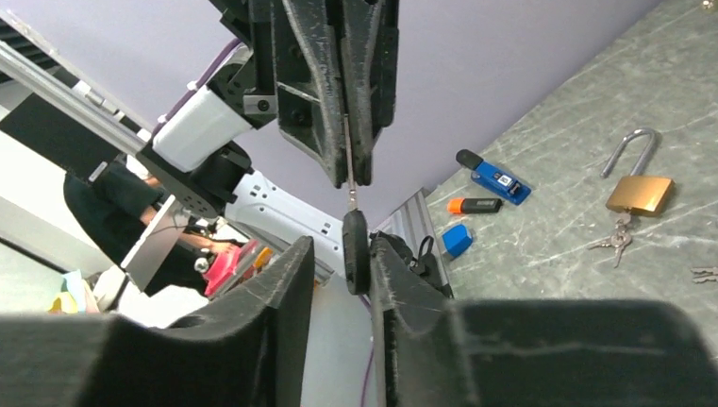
### What is the distance between the camera and the key @ (356, 241)? (in inches)
5.4 inches.

### distance camera the brass padlock @ (641, 194)
(in inches)
18.1 inches.

### How far off is the spot at pixel (548, 188) from whoever took this picture? (in inches)
23.4 inches.

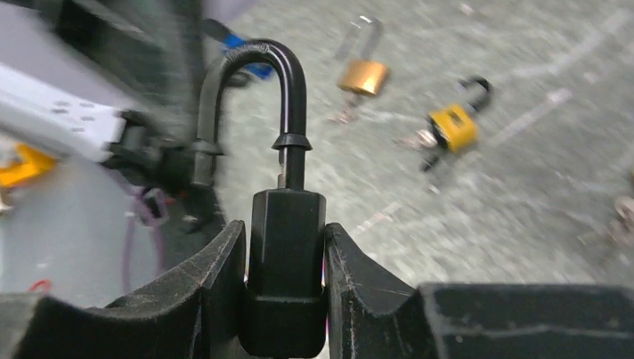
### What is the distance between the camera and the padlock @ (284, 269)? (in inches)
4.8 inches.

### distance camera the spot at pixel (275, 289)
(in inches)
4.7 inches.

### How far off is the spot at pixel (4, 27) from whoever took this picture? (in inches)
23.7 inches.

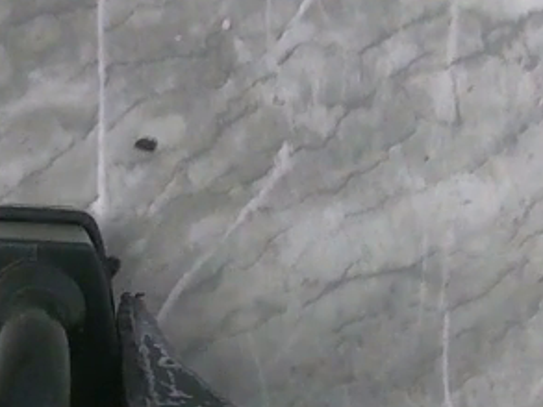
### What is the distance between the camera and the spot at pixel (330, 21)? (in inches)
6.8 inches.

### distance camera the spot at pixel (37, 274)
(in inches)
4.1 inches.

### How far off is the spot at pixel (228, 372) from whoever took this picture? (in inches)
6.5 inches.

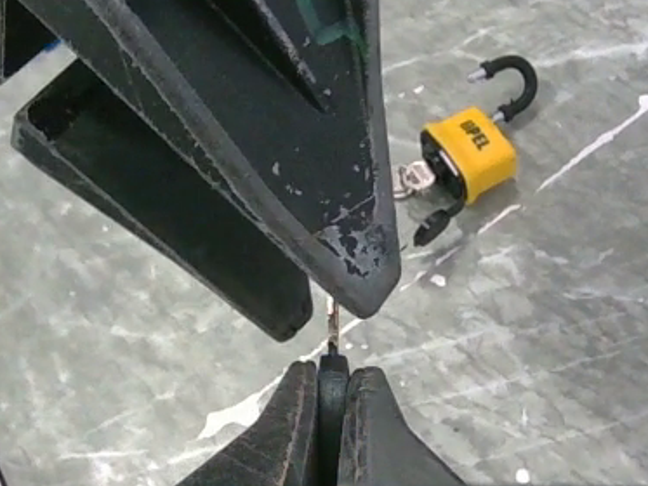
### What is the distance between the camera and the spot at pixel (575, 349)? (in inches)
14.7 inches.

### distance camera the spot at pixel (14, 424)
(in inches)
16.9 inches.

### How far off is the yellow padlock @ (469, 144) from whoever took this picture? (in inches)
16.1 inches.

